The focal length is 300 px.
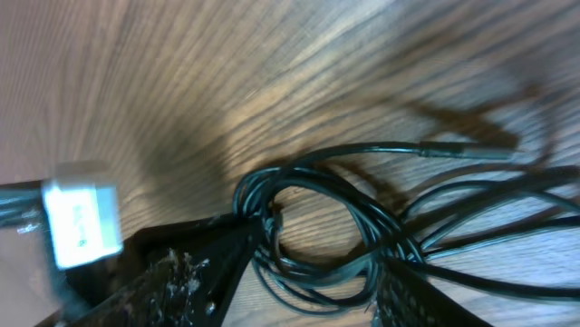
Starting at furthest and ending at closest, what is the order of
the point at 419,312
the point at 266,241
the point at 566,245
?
the point at 266,241 → the point at 566,245 → the point at 419,312

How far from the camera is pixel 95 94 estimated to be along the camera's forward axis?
0.801 ft

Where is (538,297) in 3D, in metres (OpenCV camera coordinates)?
(0.134, 0.072, 0.156)

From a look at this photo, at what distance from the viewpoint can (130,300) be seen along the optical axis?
6.3 centimetres

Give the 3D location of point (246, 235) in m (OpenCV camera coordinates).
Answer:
(-0.028, 0.050, 0.200)

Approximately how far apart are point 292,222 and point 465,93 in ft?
0.439

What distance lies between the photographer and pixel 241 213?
212 millimetres

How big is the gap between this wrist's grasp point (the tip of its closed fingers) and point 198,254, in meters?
0.093

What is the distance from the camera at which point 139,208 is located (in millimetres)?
299

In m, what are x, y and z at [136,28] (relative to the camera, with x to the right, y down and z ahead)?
(-0.100, -0.088, 0.192)

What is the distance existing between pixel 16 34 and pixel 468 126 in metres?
0.355

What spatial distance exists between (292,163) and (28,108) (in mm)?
306

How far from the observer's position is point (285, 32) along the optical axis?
15.1 cm

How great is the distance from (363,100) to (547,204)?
9.7 centimetres

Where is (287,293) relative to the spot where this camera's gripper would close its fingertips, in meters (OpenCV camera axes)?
(0.001, 0.078, 0.156)

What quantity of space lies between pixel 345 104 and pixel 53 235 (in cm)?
14.8

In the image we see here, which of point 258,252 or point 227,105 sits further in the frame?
point 258,252

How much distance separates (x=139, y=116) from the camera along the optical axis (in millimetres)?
232

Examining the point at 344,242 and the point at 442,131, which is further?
the point at 344,242

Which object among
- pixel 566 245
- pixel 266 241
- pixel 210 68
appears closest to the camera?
pixel 566 245

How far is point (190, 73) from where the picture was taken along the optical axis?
0.623 feet

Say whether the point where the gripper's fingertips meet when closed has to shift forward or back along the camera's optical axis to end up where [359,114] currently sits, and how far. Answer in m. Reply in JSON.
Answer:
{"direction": "forward", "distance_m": 0.059}

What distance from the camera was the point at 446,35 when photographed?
0.122 metres

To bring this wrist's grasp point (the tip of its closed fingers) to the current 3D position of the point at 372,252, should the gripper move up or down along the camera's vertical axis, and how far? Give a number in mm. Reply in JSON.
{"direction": "down", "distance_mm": 19}

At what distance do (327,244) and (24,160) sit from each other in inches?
15.97

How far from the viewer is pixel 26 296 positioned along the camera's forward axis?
27.57 inches
